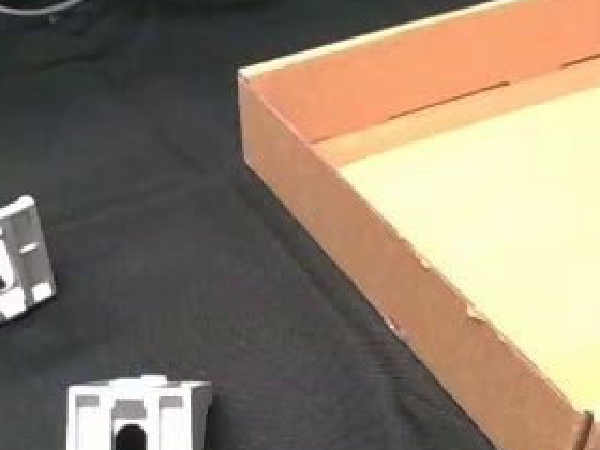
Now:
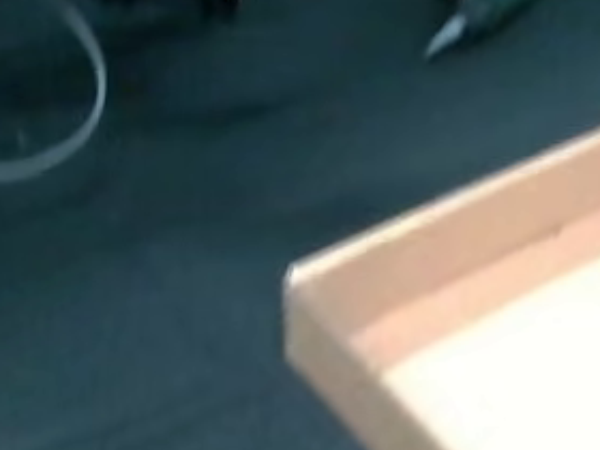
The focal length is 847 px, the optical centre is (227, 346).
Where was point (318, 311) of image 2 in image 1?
[261, 99]
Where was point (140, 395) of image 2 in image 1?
[114, 182]
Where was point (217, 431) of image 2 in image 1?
[173, 207]
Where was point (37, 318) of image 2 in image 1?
[39, 132]
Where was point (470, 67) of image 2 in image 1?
out of view
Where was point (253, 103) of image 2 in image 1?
out of view
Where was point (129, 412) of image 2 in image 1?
[102, 193]
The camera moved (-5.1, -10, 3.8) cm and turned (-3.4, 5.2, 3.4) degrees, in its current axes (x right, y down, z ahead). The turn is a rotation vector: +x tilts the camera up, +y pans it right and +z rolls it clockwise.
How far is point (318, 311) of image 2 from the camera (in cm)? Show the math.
In image 1: (261, 99)
Lens distortion: small
With the camera's turn undone = (261, 99) rotated by (3.4, -5.2, -3.4) degrees = (167, 44)
Shift in y = 44 − 311 = -267 px
Pixels from centre = 44 − 346 = -302 px
Depth = (focal length × move down − pixels from centre × move ahead) / shift = (847 × (-10) − (-302) × 3.8) / (-267) = (-8470 − (-1147.6)) / (-267) = -7322.4 / (-267) = 27.4 cm
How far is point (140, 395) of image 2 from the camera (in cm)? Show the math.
In image 1: (114, 182)
Lens distortion: small
With the camera's turn undone = (114, 182) rotated by (3.4, -5.2, -3.4) degrees = (21, 135)
Shift in y = 135 − 395 = -260 px
Pixels from centre = 135 − 346 = -211 px
Depth = (focal length × move down − pixels from centre × move ahead) / shift = (847 × (-10) − (-211) × 3.8) / (-260) = (-8470 − (-801.8)) / (-260) = -7668.2 / (-260) = 29.5 cm
